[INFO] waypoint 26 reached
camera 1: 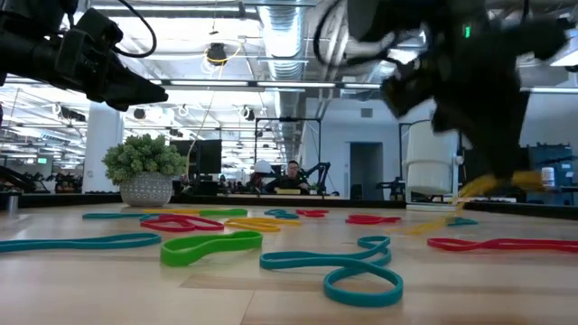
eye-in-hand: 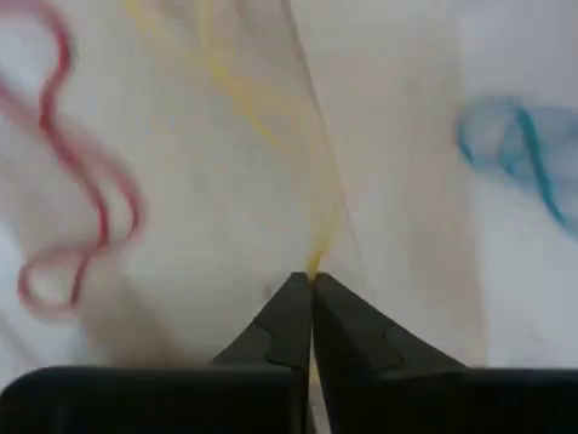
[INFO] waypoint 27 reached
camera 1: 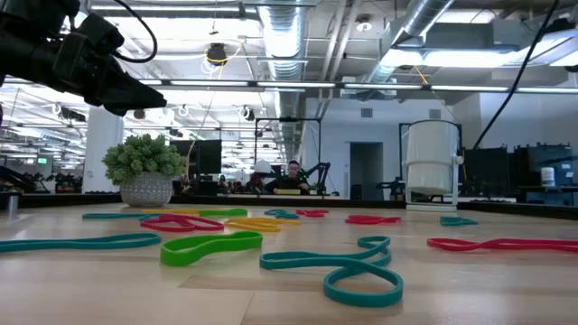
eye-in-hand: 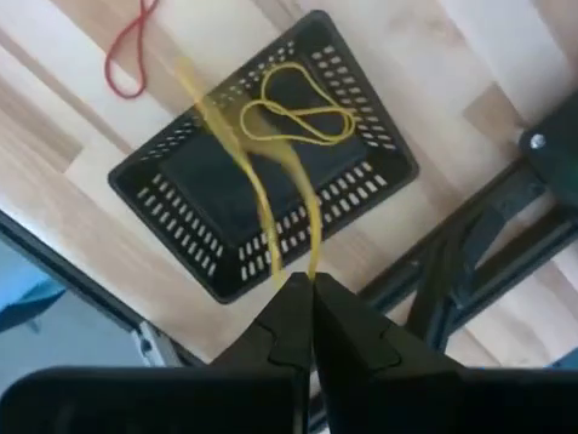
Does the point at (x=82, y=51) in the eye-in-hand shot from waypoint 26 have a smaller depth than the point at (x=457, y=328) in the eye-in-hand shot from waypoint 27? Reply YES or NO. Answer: YES
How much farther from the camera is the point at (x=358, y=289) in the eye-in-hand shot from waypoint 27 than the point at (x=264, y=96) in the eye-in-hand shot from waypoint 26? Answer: 20.1cm
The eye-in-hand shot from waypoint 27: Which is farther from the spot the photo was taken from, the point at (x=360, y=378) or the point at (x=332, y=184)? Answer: the point at (x=332, y=184)
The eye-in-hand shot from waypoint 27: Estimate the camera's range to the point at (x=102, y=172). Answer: 28.0cm
